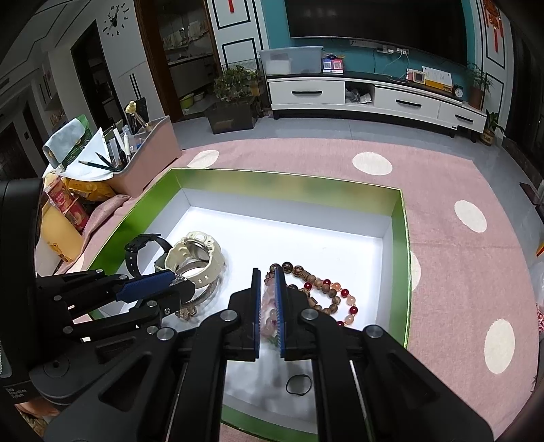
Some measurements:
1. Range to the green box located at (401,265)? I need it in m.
0.129 metres
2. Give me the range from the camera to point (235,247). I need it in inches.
9.5 inches
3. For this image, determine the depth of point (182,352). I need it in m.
0.061 metres
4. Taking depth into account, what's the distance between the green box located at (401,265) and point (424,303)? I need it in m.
0.081 metres
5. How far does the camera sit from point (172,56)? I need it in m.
2.506 metres
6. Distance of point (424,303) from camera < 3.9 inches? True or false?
False
